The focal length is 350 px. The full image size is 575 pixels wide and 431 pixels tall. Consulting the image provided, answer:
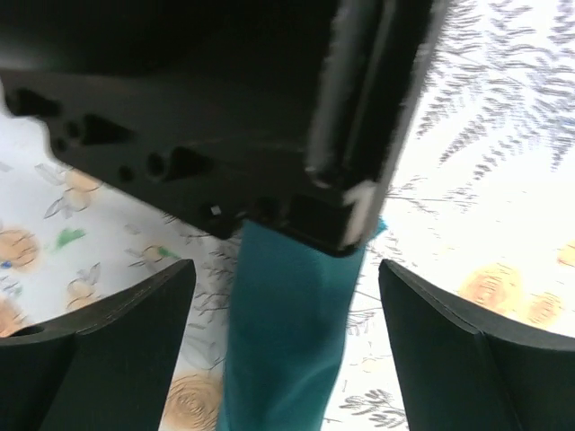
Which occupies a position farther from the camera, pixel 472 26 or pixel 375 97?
pixel 472 26

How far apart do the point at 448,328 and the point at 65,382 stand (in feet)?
0.263

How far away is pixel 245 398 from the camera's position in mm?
158

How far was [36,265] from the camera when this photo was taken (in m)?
0.152

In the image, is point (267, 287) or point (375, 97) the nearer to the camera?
point (375, 97)

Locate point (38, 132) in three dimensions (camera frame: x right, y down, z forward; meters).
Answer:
(-0.098, -0.034, 0.138)

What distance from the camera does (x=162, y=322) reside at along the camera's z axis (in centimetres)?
11.1

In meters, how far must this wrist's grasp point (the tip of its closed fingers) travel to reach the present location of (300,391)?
0.059

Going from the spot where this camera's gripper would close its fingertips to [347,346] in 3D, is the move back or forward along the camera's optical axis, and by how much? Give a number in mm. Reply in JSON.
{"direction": "forward", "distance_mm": 43}

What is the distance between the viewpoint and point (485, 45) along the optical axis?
15.8 centimetres

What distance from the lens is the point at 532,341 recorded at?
0.205 feet

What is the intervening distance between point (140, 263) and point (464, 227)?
16.1 centimetres

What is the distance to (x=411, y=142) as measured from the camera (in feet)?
0.541

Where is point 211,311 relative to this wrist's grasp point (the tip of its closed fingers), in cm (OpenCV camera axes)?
(-3.6, 2.6, 2.4)

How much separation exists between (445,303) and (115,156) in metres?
0.087

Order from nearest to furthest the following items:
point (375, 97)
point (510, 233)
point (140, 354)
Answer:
point (375, 97), point (140, 354), point (510, 233)

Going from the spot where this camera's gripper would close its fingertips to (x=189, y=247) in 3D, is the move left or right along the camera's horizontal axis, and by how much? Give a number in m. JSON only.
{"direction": "left", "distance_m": 0.044}

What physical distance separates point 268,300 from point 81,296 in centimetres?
8.8

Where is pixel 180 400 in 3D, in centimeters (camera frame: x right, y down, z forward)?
(-5.7, 9.5, 18.5)

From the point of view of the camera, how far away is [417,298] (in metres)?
0.101

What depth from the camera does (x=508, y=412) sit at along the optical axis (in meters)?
0.064

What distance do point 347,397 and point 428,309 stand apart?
0.135 m

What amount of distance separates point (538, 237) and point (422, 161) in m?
0.087

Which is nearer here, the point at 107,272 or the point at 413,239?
the point at 107,272

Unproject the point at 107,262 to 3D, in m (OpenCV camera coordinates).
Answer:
(-0.081, 0.019, 0.157)

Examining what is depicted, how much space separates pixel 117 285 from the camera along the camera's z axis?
0.529 feet

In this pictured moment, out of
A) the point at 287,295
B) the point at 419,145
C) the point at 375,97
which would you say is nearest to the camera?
the point at 375,97
